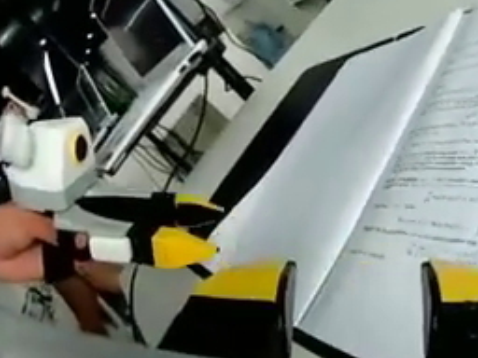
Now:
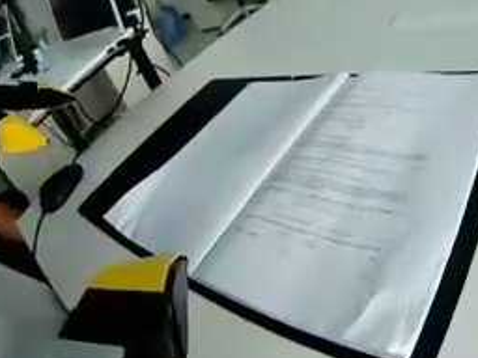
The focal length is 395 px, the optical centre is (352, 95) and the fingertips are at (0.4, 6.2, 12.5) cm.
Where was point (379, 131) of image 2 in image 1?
out of view
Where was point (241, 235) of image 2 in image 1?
[362, 260]
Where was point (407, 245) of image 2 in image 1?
out of view
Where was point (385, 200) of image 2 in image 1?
out of view
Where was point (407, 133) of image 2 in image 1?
out of view
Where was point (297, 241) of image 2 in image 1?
[447, 257]
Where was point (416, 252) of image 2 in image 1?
out of view
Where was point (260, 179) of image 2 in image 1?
[378, 172]
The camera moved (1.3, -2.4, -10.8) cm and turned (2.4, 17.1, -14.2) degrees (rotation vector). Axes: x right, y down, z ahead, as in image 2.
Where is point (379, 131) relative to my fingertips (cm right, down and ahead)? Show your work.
Same point in image 1: out of view, so can't triangulate
Depth ≈ 36.5 cm
Right of the camera = (x - centre x) * depth / focal length = (379 - 352) * 36.5 / 395 = 2.5 cm
Down from the camera = (y - centre y) * depth / focal length = (131 - 95) * 36.5 / 395 = 3.3 cm
From the fingertips = (right, down, depth) - fingertips = (2.5, 3.3, 36.5) - (0.4, 6.2, 12.5) = (2.1, -2.9, 24.0) cm
If I closed now, would that point be between the fingertips? no
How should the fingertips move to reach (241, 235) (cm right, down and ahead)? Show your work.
Same point in image 1: (362, 260)
Lens distortion: too large to triangulate
Depth ≈ 29.8 cm
Right of the camera ≈ -9.0 cm
Down from the camera ≈ 11.5 cm
From the fingertips = (right, down, depth) - fingertips = (-9.0, 11.5, 29.8) - (0.4, 6.2, 12.5) = (-9.4, 5.3, 17.3) cm
If I closed now, would that point be between the fingertips? no
